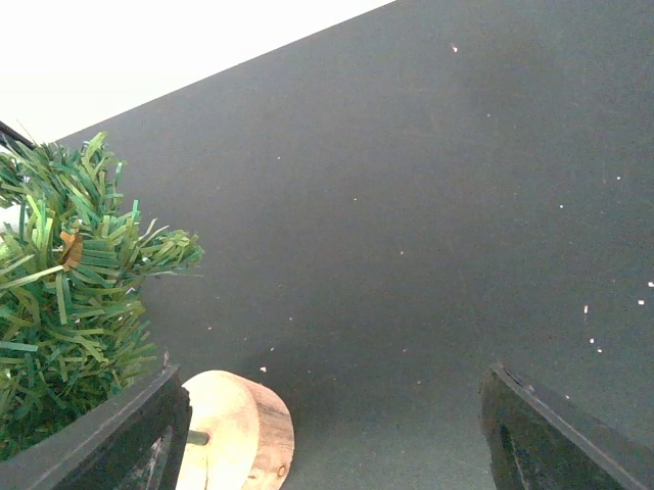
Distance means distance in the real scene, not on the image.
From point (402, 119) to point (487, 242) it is 0.171 m.
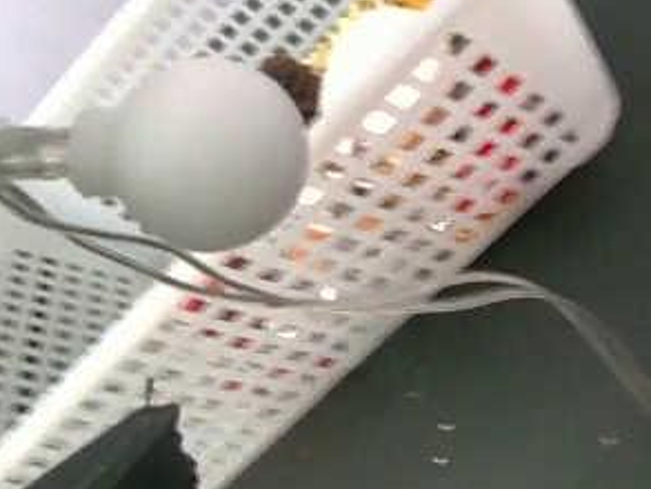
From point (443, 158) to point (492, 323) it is 0.069 m.
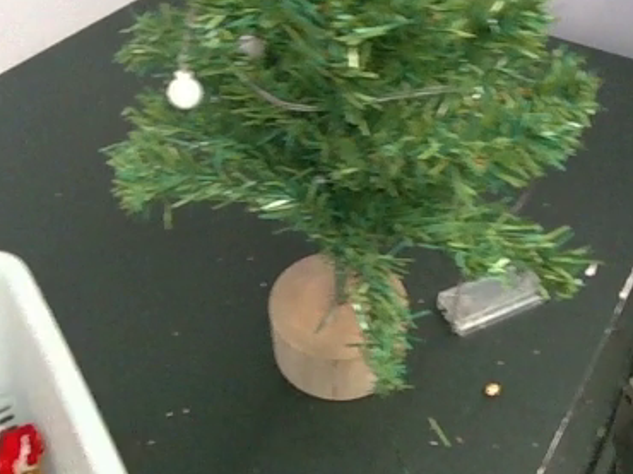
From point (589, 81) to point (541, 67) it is 0.023 m.
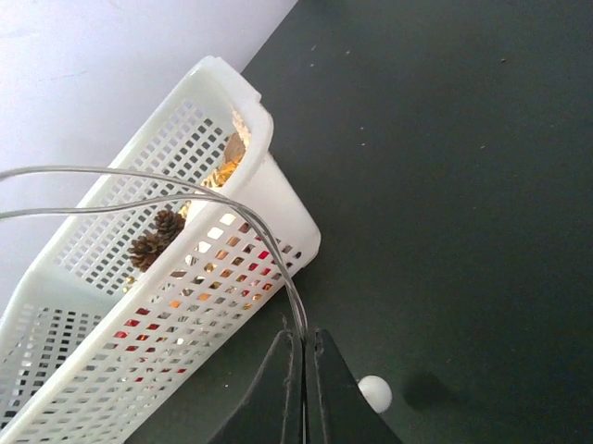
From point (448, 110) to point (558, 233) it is 0.119 m.
